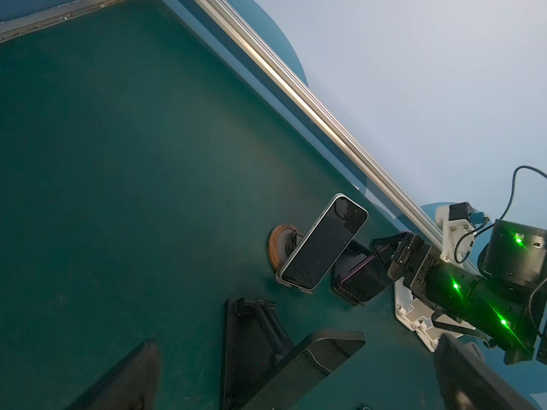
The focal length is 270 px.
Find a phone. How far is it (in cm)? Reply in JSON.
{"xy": [331, 233], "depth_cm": 37.8}
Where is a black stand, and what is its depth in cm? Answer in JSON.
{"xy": [271, 371], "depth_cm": 23.9}
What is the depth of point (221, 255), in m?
0.352
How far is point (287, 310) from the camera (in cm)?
38.3
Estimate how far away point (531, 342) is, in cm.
25.8
